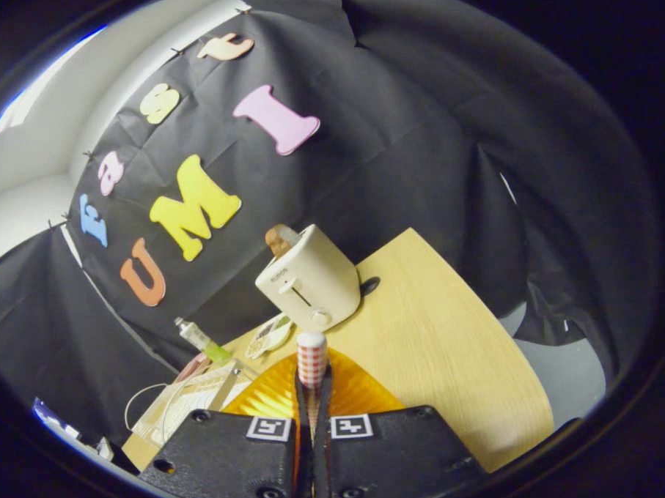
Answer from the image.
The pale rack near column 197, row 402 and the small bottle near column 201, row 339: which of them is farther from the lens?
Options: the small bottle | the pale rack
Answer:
the small bottle
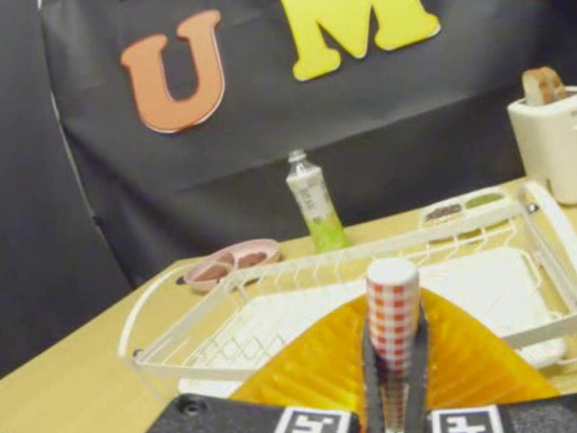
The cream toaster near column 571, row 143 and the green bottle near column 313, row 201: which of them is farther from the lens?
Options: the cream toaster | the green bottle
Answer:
the green bottle
